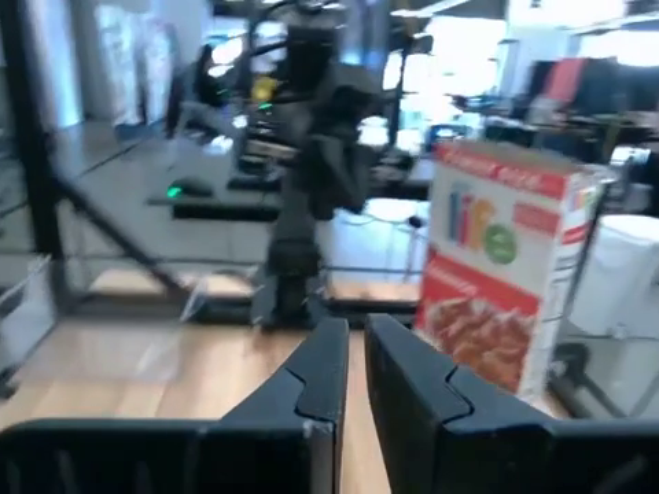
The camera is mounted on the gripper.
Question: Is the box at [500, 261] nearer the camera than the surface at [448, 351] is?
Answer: Yes.

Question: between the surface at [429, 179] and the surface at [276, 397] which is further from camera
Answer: The surface at [429, 179].

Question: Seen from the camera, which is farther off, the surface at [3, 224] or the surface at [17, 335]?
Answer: The surface at [3, 224].

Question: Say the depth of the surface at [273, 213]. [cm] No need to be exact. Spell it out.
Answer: One hundred twelve centimetres.

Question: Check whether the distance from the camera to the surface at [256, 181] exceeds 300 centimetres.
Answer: No.

